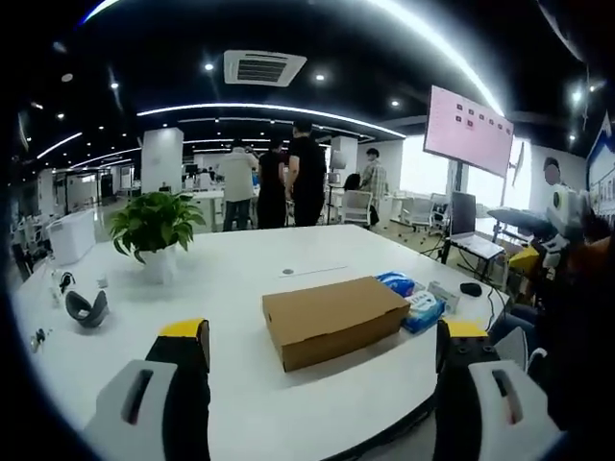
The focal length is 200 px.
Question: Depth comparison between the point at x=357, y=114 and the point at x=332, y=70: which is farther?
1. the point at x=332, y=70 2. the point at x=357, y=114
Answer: 2.

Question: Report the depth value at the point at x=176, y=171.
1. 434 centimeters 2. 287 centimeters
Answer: 1.

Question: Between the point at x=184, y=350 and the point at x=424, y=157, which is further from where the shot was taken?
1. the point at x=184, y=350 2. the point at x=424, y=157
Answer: 2.

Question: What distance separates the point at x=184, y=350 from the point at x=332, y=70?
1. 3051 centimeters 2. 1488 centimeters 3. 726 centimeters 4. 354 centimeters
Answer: 4.

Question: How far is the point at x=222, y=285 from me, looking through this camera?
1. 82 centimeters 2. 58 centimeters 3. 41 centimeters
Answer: 2.

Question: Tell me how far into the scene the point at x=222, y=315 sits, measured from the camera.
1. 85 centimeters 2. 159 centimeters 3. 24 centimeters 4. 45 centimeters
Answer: 4.

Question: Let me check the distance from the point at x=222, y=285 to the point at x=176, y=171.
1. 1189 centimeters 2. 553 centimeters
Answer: 2.

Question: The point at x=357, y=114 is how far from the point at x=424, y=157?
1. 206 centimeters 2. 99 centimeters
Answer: 1.

